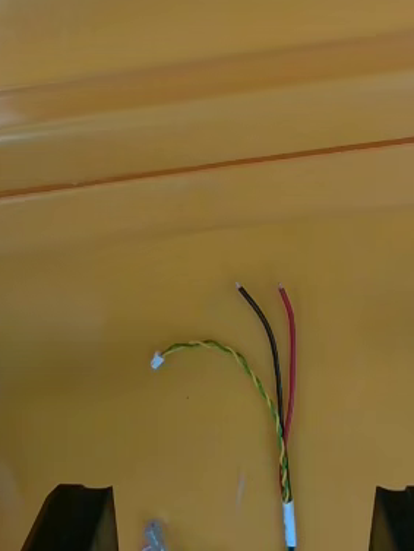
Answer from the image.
Question: What's the camera depth reading for the spot at pixel [366, 101]?
[A] 18.2 centimeters
[B] 41.2 centimeters
[C] 27.4 centimeters
[D] 12.1 centimeters
Answer: [D] 12.1 centimeters

Question: What's the distance between the spot at pixel [119, 439] and the spot at pixel [268, 465]?
[A] 11.4 centimeters
[B] 3.4 centimeters
[C] 20.9 centimeters
[D] 6.2 centimeters
Answer: [D] 6.2 centimeters

Question: Camera distance of the spot at pixel [119, 439]?
[A] 24.5 centimeters
[B] 35.7 centimeters
Answer: [A] 24.5 centimeters

Question: Let me check the distance from the spot at pixel [366, 101] to the spot at pixel [243, 124].
[A] 2.7 centimeters
[B] 5.1 centimeters
Answer: [A] 2.7 centimeters

